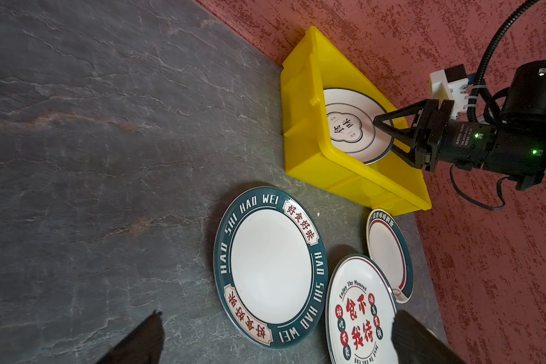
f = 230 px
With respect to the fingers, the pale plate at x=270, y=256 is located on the left.
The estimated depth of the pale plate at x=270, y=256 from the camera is 30.2 centimeters.
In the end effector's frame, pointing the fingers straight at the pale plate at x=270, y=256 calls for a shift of 1.0 centimeters left and 11.8 centimeters down.
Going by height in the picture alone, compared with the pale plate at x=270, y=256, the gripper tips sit lower.
